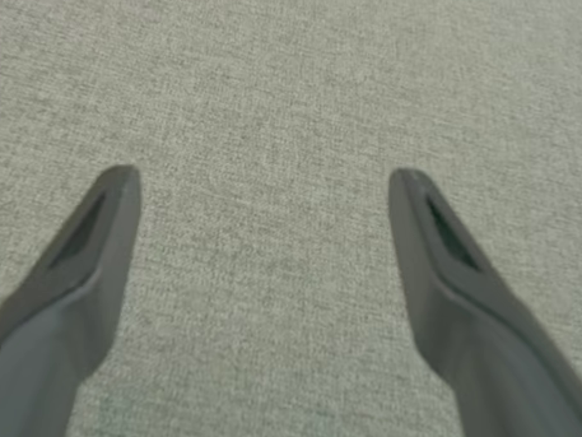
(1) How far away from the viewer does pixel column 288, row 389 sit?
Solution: 15.8 centimetres
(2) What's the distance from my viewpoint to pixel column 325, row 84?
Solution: 22.1 centimetres
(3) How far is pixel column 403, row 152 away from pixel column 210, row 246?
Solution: 7.8 centimetres
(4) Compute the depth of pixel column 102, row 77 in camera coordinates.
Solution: 19.3 centimetres
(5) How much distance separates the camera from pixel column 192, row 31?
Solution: 21.7 centimetres
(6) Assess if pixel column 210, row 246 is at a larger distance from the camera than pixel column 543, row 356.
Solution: yes
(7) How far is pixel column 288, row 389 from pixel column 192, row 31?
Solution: 12.9 centimetres
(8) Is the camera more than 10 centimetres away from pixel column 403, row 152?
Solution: yes
